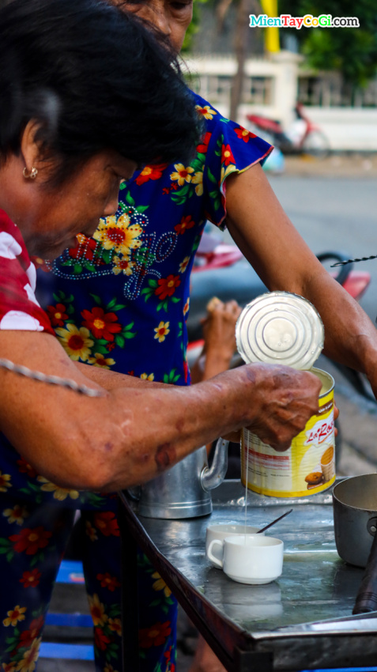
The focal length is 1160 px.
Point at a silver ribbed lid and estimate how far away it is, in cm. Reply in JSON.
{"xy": [280, 330], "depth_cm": 130.1}
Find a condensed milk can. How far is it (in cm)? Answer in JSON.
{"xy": [299, 350], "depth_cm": 129.2}
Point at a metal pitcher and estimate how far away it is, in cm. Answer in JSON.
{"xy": [183, 486], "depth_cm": 136.1}
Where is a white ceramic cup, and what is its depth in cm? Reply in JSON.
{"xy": [249, 558], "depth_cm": 117.5}
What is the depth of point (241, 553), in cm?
117.9
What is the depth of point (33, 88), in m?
1.106
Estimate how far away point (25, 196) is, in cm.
115.0
